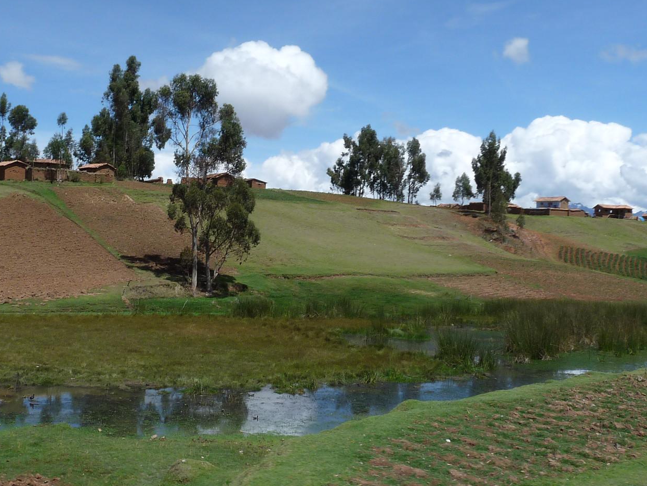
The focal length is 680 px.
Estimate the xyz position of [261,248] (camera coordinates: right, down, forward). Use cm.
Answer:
(-633, 60, 6868)

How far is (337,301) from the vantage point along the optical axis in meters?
48.0

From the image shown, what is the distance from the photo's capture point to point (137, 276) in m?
53.8

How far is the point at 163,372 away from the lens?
25695 millimetres

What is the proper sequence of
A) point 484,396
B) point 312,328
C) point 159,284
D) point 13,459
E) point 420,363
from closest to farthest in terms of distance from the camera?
point 13,459, point 484,396, point 420,363, point 312,328, point 159,284

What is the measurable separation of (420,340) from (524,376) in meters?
9.72

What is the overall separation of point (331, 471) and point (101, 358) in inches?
711

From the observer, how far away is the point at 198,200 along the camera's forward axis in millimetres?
53226

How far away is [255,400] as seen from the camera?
23.1 meters

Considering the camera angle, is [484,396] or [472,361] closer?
[484,396]

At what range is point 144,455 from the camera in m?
15.3

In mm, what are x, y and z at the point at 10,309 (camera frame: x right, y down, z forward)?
(-19344, 4150, 40701)

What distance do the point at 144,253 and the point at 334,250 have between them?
22.1m

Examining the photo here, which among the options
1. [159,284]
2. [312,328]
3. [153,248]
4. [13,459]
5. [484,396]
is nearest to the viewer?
[13,459]

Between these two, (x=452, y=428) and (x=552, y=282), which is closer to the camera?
(x=452, y=428)

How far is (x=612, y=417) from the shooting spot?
1642 centimetres

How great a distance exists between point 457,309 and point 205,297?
1794 cm

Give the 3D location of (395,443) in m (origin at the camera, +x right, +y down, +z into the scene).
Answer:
(1.34, 3.79, 13.35)

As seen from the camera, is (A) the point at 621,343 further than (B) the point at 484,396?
Yes

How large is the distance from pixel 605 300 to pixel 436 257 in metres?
21.7

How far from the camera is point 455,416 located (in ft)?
50.5

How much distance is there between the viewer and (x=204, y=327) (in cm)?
3655

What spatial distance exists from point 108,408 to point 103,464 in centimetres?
672
